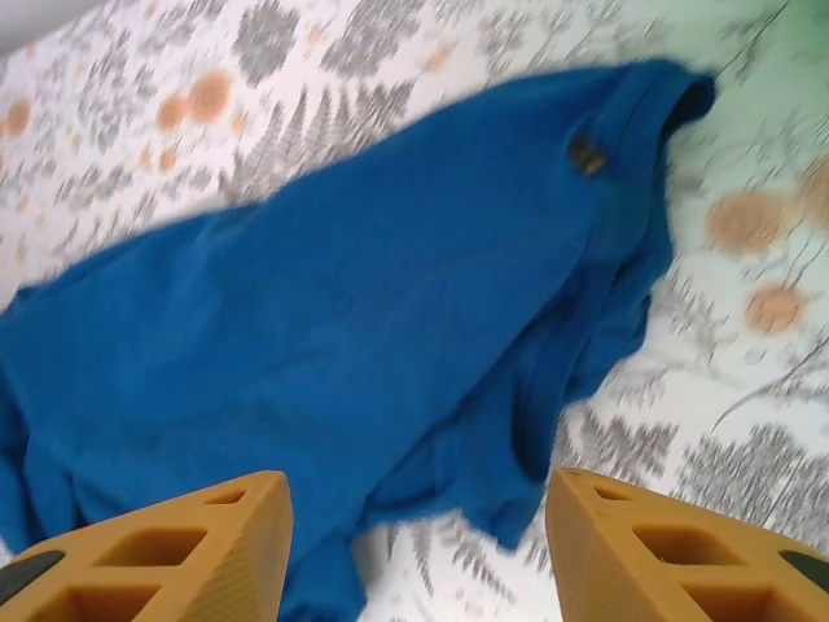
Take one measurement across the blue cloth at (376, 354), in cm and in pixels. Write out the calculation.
Real size ≈ 18.9 cm
Edges: (302, 177), (441, 510)
Apparent size = sqrt((441 - 302)^2 + (510 - 177)^2) = 361 px
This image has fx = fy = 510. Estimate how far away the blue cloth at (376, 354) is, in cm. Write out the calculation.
Depth = focal length * real size / apparent size = 510 * 18.9 / 361 = 26.7 cm
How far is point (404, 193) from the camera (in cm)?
26.2
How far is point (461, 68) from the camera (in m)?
0.284
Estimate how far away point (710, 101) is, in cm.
21.6
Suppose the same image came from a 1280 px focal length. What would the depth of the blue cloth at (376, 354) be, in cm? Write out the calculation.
Depth = focal length * real size / apparent size = 1280 * 18.9 / 361 = 67.0 cm
